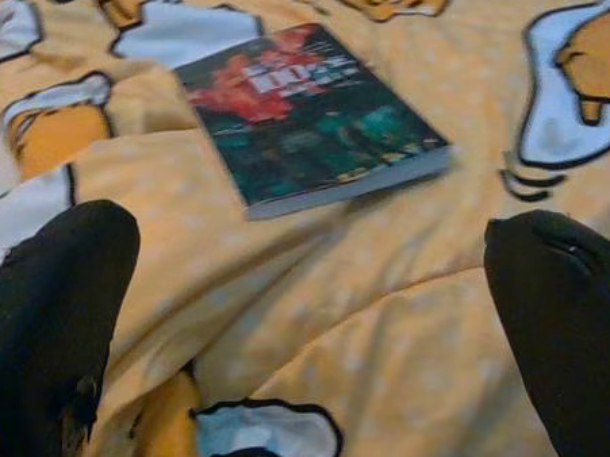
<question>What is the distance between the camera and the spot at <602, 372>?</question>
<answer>74 millimetres.</answer>
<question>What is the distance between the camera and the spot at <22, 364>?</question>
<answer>60 millimetres.</answer>
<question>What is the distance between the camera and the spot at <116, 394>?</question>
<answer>295 millimetres.</answer>
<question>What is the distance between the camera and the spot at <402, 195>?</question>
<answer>361 millimetres.</answer>
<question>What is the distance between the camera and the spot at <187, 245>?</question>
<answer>324 millimetres.</answer>
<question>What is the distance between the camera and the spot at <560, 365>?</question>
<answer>83 millimetres.</answer>
